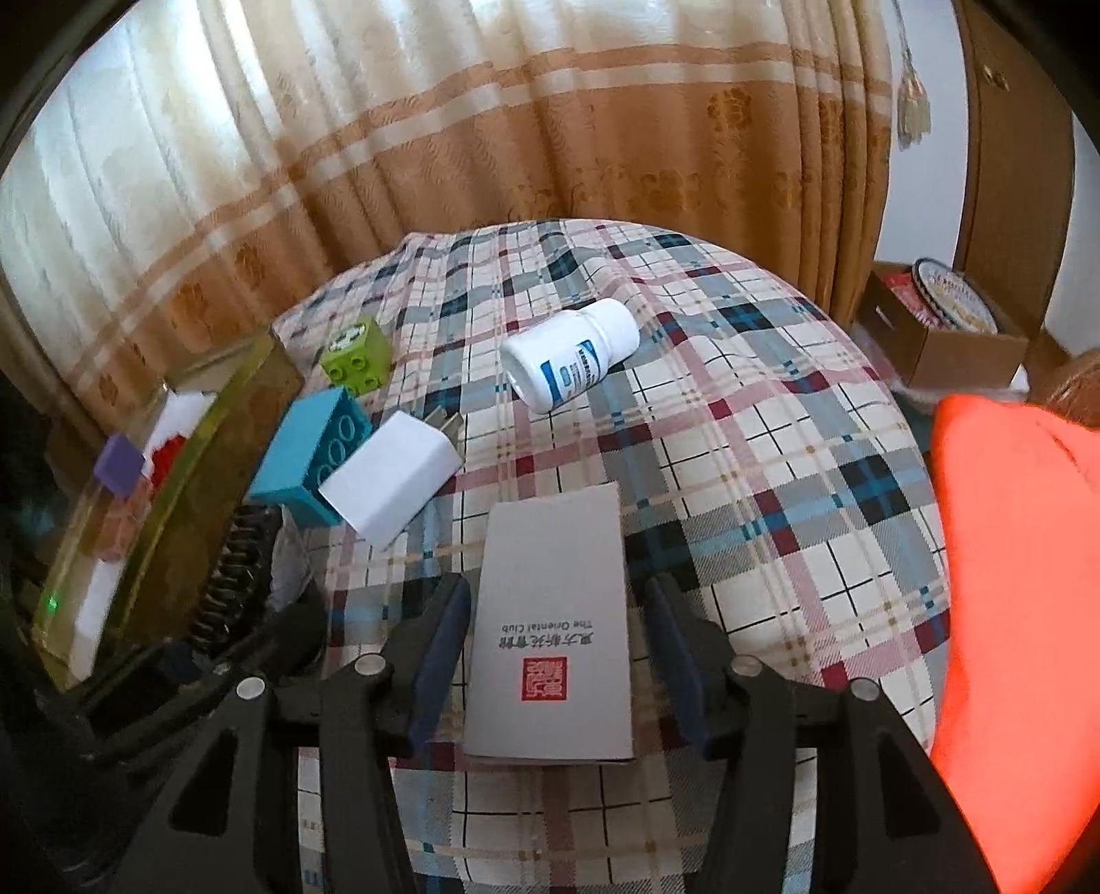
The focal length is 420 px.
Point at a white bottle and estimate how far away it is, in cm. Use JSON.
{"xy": [563, 355], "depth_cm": 16.4}
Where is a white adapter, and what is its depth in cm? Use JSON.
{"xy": [379, 488], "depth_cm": 15.3}
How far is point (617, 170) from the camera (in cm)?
49.7
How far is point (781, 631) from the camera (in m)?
0.099
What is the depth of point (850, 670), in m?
0.085
